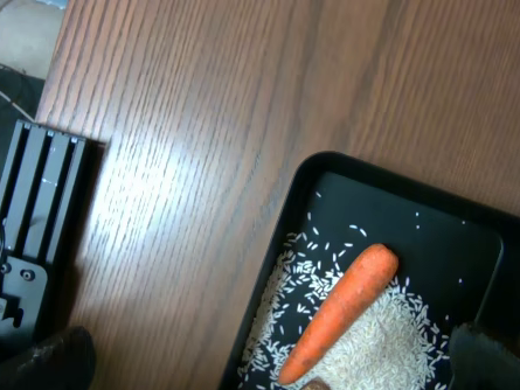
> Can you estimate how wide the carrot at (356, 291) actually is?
27 millimetres
